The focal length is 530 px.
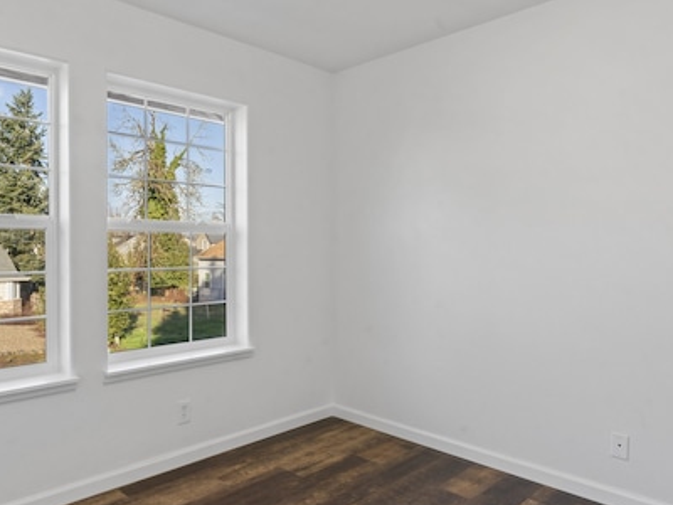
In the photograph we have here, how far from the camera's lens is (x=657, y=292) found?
2.75 m

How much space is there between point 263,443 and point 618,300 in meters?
2.32

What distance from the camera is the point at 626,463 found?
2.84 metres

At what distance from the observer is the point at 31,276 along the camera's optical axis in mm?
2654

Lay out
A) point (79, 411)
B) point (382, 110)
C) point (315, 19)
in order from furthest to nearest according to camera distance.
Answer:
1. point (382, 110)
2. point (315, 19)
3. point (79, 411)

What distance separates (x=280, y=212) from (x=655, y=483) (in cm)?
265

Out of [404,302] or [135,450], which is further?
[404,302]

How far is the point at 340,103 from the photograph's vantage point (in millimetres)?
4135

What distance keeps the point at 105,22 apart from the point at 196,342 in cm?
199

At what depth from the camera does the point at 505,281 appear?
326 centimetres

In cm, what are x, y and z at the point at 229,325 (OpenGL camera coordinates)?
(-75, -51, -361)

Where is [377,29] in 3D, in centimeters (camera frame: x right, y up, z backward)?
(25, 141, -336)

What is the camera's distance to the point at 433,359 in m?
3.59

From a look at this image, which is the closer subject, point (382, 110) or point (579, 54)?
point (579, 54)

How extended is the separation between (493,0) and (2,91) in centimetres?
268

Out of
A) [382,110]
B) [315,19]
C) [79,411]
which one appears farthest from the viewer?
[382,110]

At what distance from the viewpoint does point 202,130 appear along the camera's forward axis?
3.47m

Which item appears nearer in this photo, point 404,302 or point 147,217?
point 147,217

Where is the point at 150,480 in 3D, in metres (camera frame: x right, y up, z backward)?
(-1.07, -1.30, -2.94)

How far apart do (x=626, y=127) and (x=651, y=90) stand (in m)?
0.20

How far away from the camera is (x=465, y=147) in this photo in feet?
11.2

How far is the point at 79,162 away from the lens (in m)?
2.72

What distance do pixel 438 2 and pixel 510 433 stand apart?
2.53m
